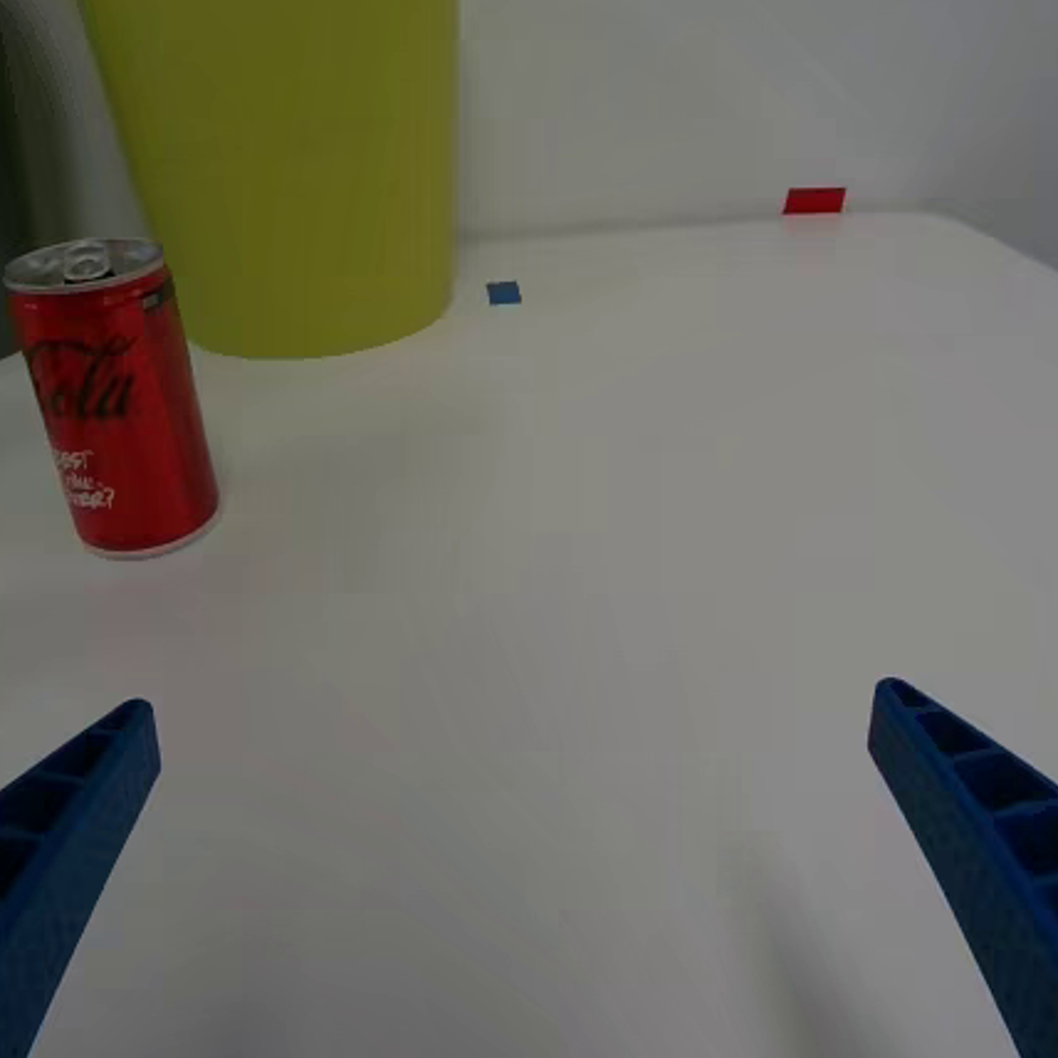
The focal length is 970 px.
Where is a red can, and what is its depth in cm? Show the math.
Pixel: (105, 349)
Edges: (79, 240), (147, 551)
Span in pixels = √((147 − 79)² + (551 − 240)²) = 318 px
Real span ≈ 11.2 cm
Distance from the camera = focal length × real span / span in pixels = 970 × 11.2 / 318 = 34.2 cm
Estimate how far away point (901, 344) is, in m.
0.503
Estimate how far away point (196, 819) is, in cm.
24.9
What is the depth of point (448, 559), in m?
0.348
